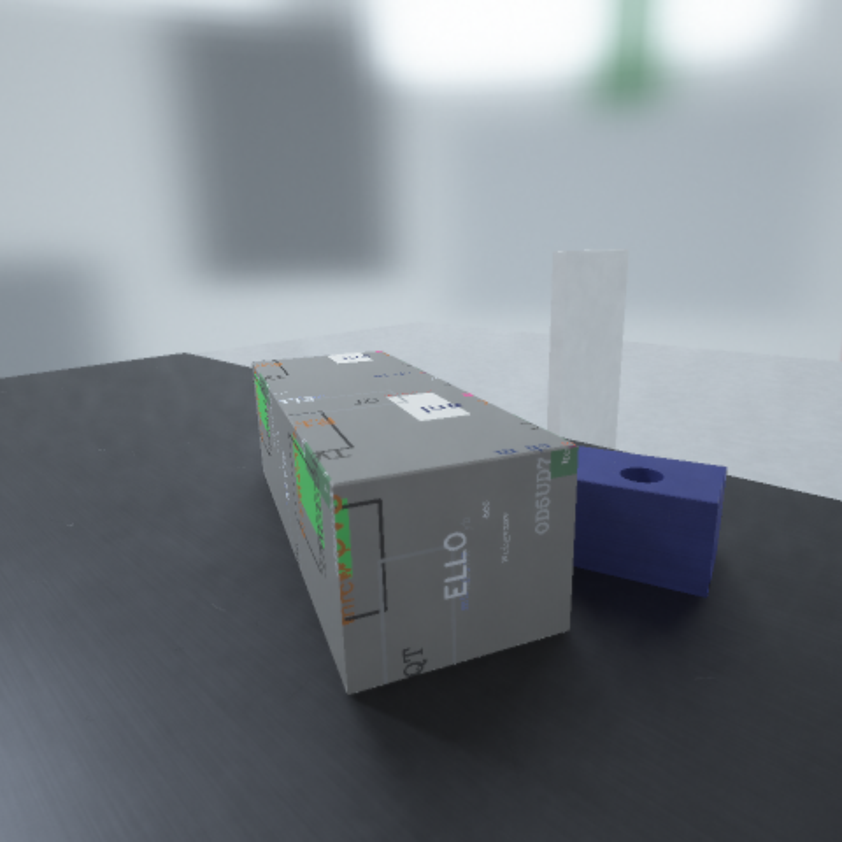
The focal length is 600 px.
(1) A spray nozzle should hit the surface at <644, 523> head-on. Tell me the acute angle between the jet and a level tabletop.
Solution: 0°
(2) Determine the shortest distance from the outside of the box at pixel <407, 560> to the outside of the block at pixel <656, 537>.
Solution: 2.2 cm
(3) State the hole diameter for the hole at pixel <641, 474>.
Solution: 2.0 cm
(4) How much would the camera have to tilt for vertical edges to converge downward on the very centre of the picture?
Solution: 74°
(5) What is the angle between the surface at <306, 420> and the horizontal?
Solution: 0°
